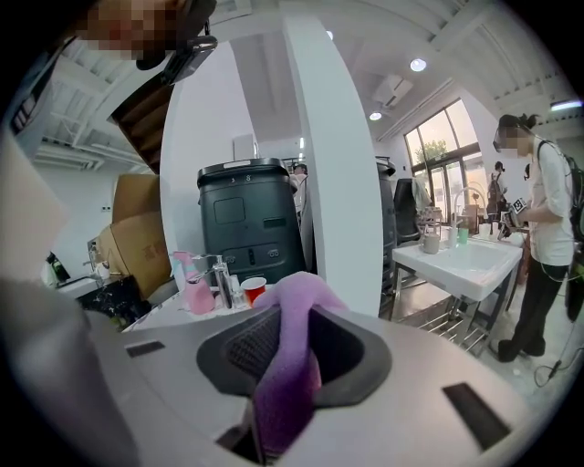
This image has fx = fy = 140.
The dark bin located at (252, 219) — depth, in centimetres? 66.6 centimeters
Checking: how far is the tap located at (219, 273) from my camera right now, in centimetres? 35.2 centimeters
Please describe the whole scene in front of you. My gripper is holding a soft purple cloth, with a pink pump bottle, a faucet and a red cup just beyond it. A large dark container stands behind them beside white walls, and cardboard boxes are on the left. On the right, a person in a white top and dark trousers stands by a white sink, near large windows.
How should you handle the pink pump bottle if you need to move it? Grip its body upright, without pressing the pump
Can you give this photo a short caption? Gripper holding a purple cloth near sinks
